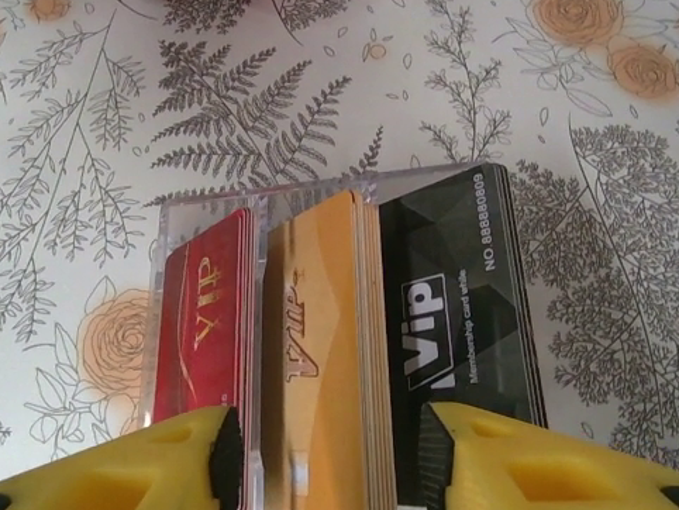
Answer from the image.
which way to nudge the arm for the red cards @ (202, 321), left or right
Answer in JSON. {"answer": "left"}
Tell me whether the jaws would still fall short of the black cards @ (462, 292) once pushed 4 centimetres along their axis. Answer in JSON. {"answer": true}
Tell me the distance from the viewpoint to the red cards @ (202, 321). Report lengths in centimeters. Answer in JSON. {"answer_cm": 17.0}
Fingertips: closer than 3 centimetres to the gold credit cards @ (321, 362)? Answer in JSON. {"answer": false}
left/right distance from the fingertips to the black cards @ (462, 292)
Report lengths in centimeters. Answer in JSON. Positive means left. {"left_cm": -3.5}
